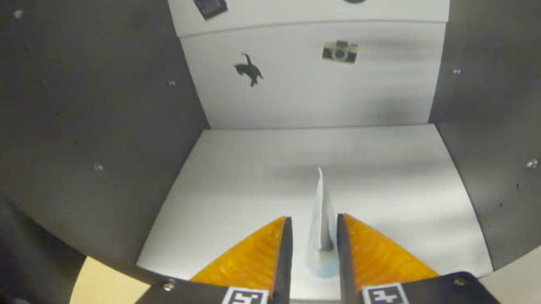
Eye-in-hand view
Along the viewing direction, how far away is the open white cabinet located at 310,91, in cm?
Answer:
37.1
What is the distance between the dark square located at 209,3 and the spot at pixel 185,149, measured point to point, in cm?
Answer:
22.9
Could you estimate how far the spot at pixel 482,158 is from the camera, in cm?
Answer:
20.4
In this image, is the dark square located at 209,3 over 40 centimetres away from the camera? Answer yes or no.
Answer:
No.
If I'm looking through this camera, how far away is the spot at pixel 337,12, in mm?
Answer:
282
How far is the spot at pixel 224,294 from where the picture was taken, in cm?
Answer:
7.6
